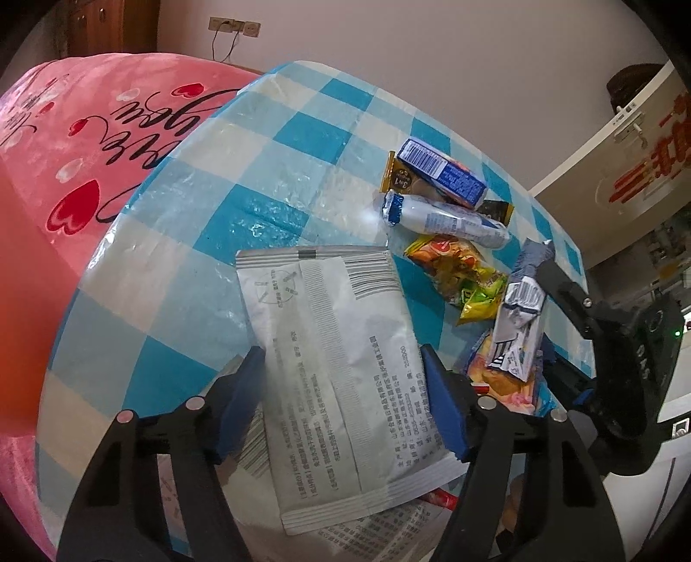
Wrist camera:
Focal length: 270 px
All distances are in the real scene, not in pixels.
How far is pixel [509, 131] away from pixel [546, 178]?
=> About 37.4 cm.
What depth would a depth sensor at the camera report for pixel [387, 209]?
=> About 16.8 cm.
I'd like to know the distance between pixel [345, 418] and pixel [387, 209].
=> About 12.7 cm.
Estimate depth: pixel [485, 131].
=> About 101.8 cm.
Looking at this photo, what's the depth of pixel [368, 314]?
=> About 12.9 cm.
